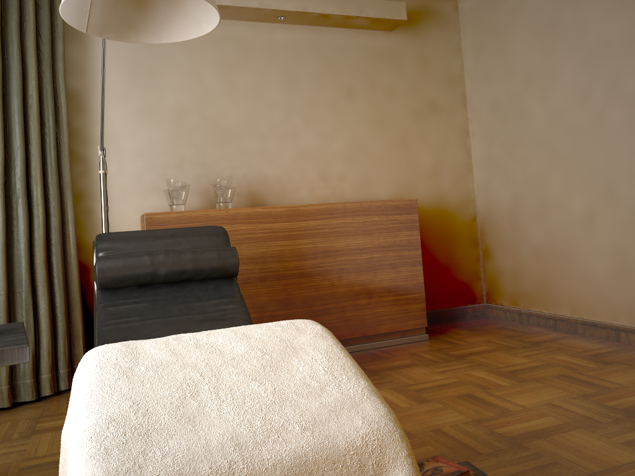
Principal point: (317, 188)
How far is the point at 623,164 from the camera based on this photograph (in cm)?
301

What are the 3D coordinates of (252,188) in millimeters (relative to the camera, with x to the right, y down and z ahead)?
(-428, -4, 3586)

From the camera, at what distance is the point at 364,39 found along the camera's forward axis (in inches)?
157

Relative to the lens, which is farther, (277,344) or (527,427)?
(527,427)

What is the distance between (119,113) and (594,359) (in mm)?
2970

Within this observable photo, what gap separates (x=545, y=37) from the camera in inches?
138

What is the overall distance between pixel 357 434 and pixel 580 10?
305cm

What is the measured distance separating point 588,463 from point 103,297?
1771mm

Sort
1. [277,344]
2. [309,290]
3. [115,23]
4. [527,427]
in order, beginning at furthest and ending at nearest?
1. [309,290]
2. [527,427]
3. [115,23]
4. [277,344]

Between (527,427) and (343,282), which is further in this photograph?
(343,282)

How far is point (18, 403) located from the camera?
8.78 ft

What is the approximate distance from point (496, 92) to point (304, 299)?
2.06 meters

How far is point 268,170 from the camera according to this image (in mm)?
3635

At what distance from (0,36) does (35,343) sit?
153 centimetres

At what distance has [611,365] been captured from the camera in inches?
104

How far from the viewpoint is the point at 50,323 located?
2.76 m

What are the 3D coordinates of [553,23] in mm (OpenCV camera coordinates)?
(1477, -1037, 3429)

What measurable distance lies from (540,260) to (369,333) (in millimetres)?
1261

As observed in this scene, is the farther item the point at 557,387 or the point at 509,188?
the point at 509,188

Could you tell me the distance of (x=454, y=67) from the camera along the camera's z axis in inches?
167

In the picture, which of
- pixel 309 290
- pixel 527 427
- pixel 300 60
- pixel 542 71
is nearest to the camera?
pixel 527 427

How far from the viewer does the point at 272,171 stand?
365 cm

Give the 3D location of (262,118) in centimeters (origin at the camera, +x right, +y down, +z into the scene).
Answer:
(-37, -47, 365)
